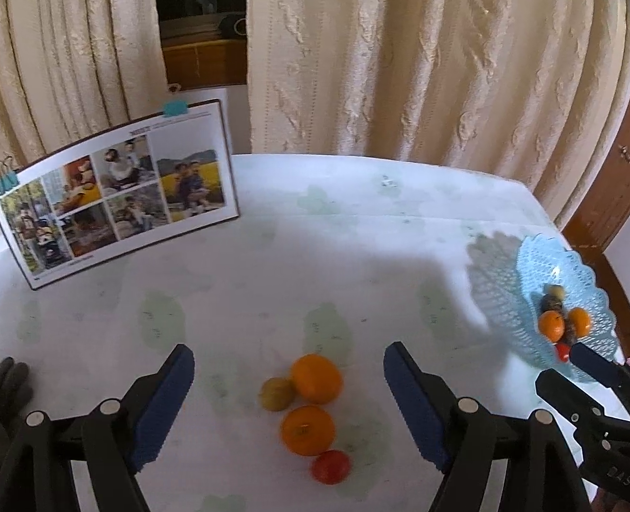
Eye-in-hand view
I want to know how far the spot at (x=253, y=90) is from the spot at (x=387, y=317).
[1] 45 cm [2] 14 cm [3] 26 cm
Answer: [1] 45 cm
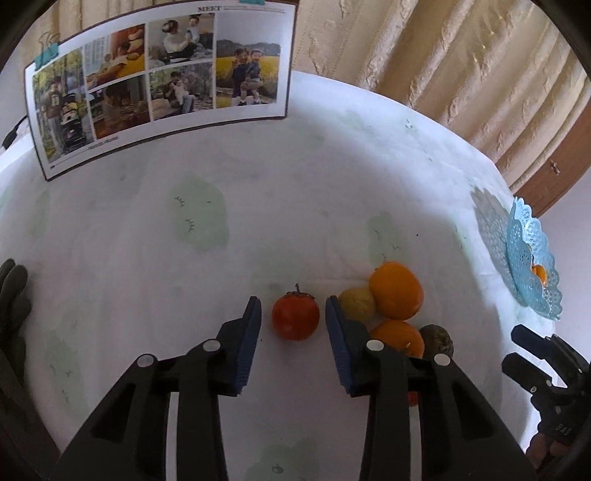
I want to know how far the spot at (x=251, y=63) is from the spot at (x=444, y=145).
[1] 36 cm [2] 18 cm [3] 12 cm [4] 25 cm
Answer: [1] 36 cm
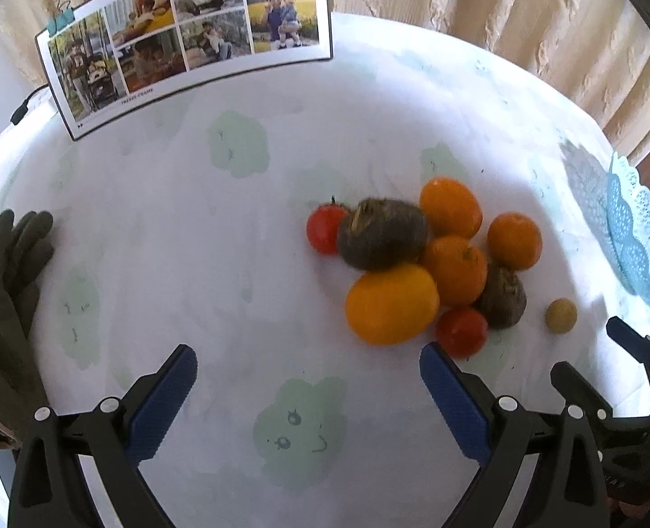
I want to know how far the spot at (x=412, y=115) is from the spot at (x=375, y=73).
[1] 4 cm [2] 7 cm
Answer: [2] 7 cm
